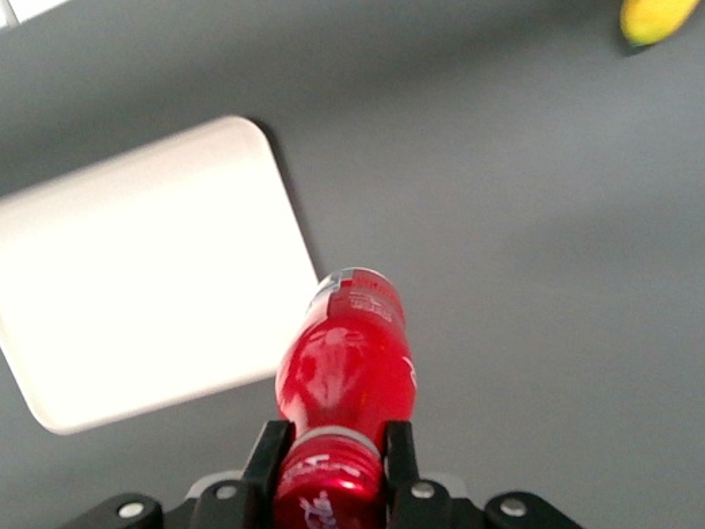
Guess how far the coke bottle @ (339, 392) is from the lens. Somewhere near 14.8 cm.
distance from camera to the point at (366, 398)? Looks like 14.7 cm.
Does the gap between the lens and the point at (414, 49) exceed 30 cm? Yes
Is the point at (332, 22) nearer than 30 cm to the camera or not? No
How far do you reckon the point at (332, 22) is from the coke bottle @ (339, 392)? About 43.2 cm.
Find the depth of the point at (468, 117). Approximately 49.4 cm.
